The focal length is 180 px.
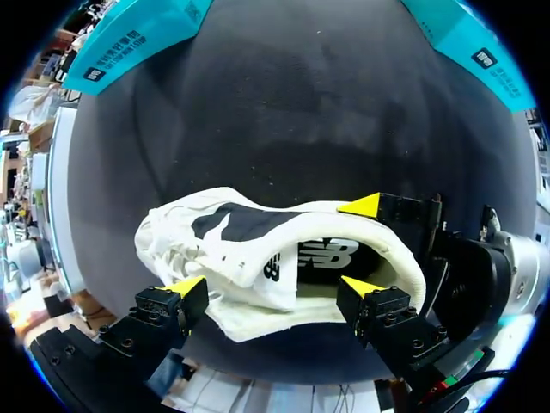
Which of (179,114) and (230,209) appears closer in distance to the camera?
(230,209)

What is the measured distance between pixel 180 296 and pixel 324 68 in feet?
0.84

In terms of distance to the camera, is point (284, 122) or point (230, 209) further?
point (284, 122)

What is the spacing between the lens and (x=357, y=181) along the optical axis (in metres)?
0.18

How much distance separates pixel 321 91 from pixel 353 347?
1.169ft

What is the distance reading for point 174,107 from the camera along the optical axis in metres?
0.20

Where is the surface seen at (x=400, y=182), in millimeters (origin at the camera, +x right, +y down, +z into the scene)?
(144, -32, 168)

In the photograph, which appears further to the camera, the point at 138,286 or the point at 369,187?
the point at 138,286

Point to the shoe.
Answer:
(250,258)

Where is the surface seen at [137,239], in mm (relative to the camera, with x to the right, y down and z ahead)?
(-163, 34, 171)

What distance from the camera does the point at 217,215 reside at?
14.6 cm

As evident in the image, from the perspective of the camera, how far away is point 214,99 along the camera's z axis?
0.623 ft

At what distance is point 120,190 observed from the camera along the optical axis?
0.24 meters

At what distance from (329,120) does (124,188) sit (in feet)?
1.09

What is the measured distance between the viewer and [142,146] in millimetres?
217

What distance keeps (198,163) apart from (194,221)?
0.298 feet

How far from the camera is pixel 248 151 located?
19.3cm

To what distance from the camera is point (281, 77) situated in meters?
0.17
